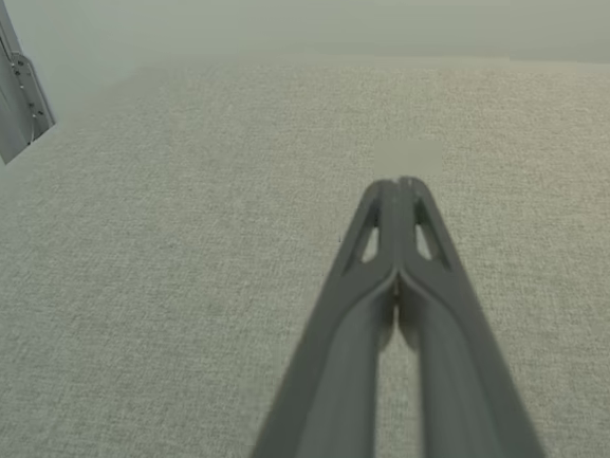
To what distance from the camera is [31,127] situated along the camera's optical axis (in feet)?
2.96

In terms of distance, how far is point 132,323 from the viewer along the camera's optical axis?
10.21 inches

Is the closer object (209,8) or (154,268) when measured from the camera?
(154,268)

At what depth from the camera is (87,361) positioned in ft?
0.81

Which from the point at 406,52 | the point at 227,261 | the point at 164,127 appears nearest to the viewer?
the point at 227,261

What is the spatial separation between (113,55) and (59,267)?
68.6cm

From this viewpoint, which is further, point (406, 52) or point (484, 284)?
point (406, 52)

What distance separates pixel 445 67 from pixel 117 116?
28.6 centimetres

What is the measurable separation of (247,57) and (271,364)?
1.189 ft

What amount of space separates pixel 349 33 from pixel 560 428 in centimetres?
69.1

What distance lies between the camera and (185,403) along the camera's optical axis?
0.23 metres

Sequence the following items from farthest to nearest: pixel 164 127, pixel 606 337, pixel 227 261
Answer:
1. pixel 164 127
2. pixel 227 261
3. pixel 606 337

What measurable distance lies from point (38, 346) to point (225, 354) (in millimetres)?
88

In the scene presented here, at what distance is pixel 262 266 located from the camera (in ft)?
0.90

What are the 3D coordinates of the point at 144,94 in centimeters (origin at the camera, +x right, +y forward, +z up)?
(-14.1, 46.7, 12.0)

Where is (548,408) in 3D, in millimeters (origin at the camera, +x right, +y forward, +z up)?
(96, 202, -72)

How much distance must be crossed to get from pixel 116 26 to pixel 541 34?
2.202 feet

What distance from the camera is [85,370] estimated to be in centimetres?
24.4

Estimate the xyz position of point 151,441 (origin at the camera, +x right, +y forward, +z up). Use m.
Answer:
(-0.058, 0.218, -0.081)

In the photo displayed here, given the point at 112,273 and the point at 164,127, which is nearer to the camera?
the point at 112,273

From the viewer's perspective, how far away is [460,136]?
341mm

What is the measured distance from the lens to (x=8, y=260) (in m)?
0.30

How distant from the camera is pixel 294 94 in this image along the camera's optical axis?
419 mm
